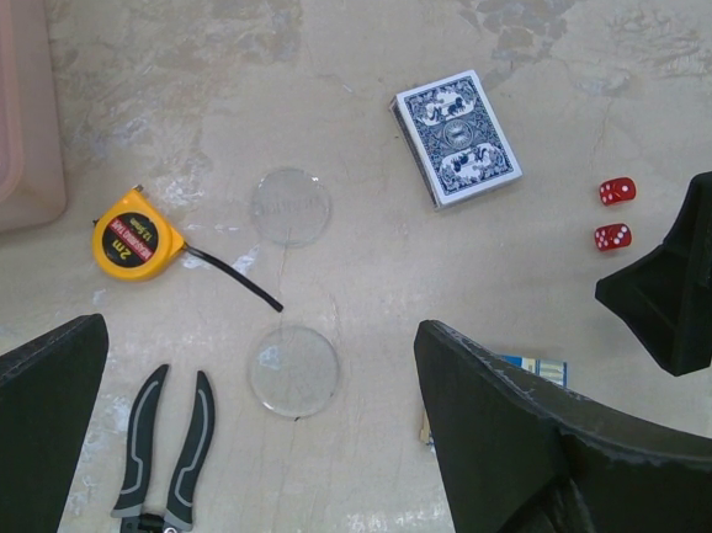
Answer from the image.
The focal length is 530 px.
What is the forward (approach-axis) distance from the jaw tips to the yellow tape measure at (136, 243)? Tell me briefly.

169 millimetres in the pointing direction.

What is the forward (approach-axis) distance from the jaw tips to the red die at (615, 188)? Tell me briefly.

207 millimetres in the pointing direction.

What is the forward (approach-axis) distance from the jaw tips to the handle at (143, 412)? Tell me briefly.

75 millimetres in the pointing direction.

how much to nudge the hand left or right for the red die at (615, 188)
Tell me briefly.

249 millimetres to the right, more or less.

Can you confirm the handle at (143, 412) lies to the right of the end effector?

no

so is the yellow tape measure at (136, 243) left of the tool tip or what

yes

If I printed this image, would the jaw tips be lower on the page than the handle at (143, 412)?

No.

